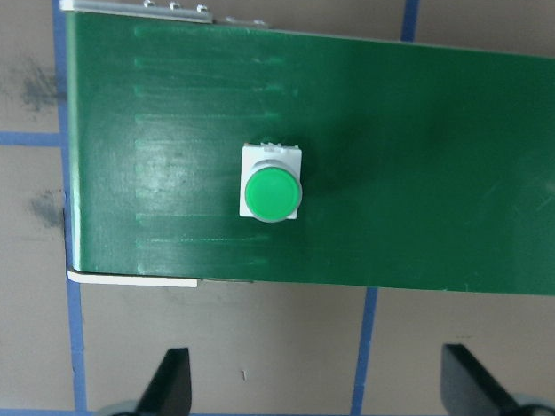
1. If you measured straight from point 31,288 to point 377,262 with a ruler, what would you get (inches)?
10.6 in.
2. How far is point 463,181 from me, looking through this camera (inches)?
9.9 in.
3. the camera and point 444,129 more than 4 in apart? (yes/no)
Yes.
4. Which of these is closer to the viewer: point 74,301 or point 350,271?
Point 350,271.
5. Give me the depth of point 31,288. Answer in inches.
12.9 in.
